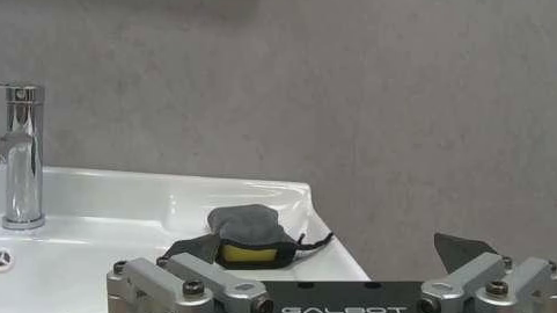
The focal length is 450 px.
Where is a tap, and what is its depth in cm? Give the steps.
Position in the image: (16, 148)
Edge pixels: (6, 84), (7, 227)
Apparent size = √((7 - 6)² + (227 - 84)²) = 143 px
Physical size ≈ 19.2 cm
Depth = focal length · physical size / apparent size = 450 · 19.2 / 143 = 60.4 cm
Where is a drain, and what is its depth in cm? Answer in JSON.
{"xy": [1, 262], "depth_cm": 55.6}
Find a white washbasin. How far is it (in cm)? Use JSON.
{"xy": [22, 293], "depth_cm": 55.5}
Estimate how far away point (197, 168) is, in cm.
72.4
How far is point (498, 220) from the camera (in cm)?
84.6
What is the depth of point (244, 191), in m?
0.711
